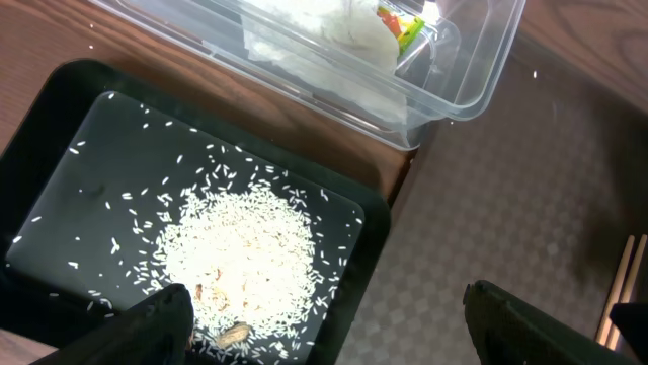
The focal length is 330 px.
Query: Find the gripper displacement, left-right and up-down in the camera view, that aligns it with the black tray at x=70, y=112.
Result: 7.8 in to the left / 0.4 in up
